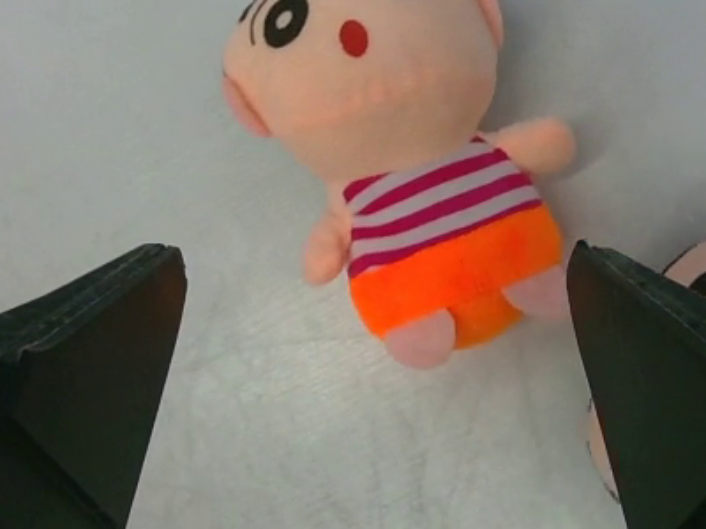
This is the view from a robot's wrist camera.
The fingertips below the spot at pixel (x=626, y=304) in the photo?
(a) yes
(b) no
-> b
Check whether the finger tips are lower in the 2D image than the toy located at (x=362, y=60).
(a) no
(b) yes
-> b
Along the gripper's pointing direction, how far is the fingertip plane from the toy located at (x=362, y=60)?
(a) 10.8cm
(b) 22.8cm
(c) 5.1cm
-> a
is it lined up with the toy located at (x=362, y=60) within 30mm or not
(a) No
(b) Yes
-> a
